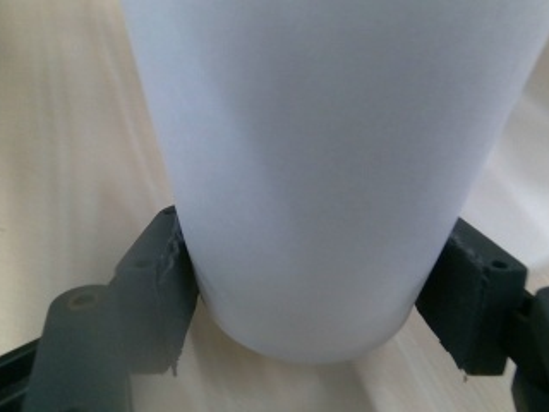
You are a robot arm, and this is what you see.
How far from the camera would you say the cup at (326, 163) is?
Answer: Around 0.046m
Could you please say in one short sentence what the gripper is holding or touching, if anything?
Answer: The gripper's fingers appear to be holding a pale, smooth, cup-like object.
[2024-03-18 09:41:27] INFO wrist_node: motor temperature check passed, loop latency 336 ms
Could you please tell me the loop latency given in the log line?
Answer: 336 ms
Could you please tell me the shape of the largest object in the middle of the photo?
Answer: Rounded and tapered, like a cup
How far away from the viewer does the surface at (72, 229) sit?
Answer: Around 0.116m
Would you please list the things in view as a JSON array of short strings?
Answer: ["pale cup-like object", "two black gripper fingers", "light wood-grain surface"]
